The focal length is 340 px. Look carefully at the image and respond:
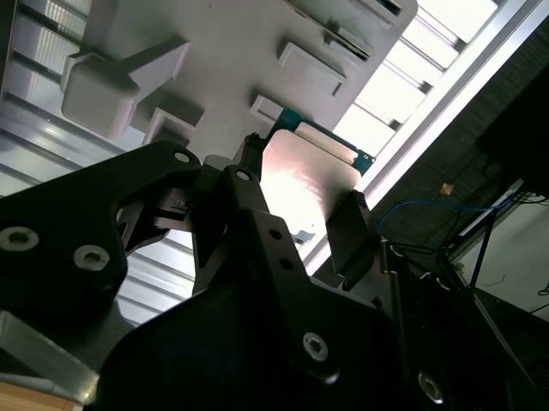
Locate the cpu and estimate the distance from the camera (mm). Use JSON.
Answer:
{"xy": [310, 175], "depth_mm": 156}

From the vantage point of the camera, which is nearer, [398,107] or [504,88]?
[398,107]

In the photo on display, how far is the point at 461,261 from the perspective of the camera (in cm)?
124.9

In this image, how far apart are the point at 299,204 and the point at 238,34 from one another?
174mm

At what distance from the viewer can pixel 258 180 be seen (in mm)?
117

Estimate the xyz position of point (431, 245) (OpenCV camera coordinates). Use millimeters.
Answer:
(656, 173, 1408)

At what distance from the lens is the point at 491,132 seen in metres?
1.12

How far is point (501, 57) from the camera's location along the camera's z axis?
0.913ft

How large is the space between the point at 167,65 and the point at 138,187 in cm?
18.5

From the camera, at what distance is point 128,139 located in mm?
320

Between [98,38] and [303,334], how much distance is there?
29.6 cm

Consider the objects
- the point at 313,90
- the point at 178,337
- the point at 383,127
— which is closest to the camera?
the point at 178,337

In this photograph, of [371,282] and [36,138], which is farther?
[36,138]

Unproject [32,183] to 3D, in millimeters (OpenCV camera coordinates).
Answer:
(-249, -21, 346)

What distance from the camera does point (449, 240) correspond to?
122.2 cm

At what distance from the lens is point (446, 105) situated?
30.0 centimetres

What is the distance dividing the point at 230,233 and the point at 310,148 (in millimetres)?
70

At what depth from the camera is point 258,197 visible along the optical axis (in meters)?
0.11
